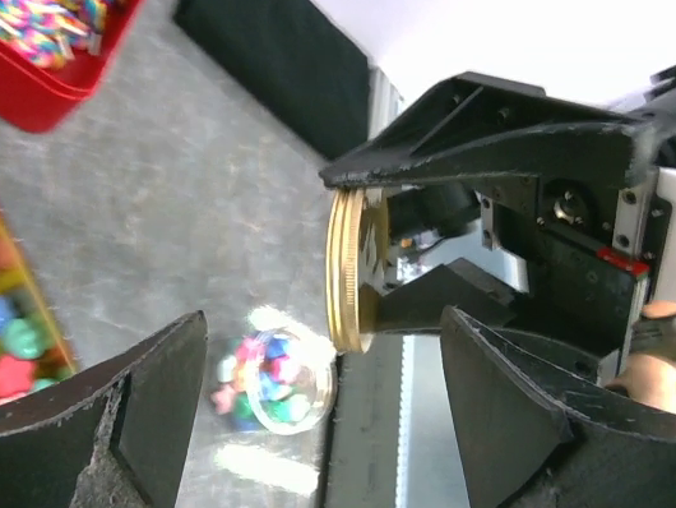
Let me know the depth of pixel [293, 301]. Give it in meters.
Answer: 0.502 meters
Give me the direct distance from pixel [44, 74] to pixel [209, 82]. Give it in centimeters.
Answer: 21.6 centimeters
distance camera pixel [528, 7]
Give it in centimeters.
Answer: 72.6 centimeters
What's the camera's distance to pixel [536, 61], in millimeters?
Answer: 802 millimeters
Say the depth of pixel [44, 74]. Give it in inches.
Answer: 11.5 inches
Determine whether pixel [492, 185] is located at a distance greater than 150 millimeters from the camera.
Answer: yes
